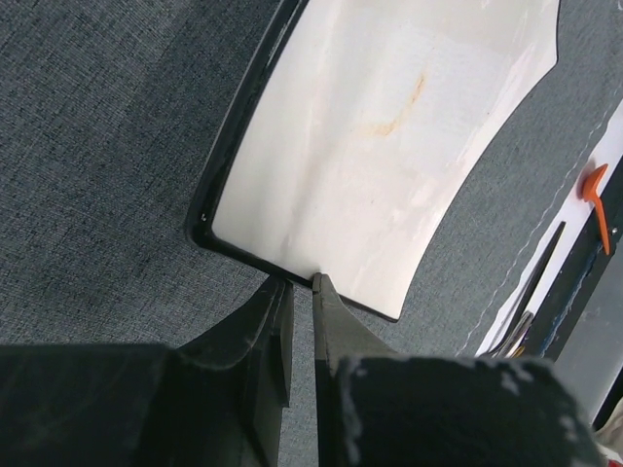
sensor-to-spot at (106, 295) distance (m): 0.149
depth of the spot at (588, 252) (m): 0.466
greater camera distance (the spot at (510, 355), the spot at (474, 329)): spot at (510, 355)
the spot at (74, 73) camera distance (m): 0.118
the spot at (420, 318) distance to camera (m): 0.286
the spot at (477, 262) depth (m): 0.311
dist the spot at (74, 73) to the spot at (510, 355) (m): 0.450
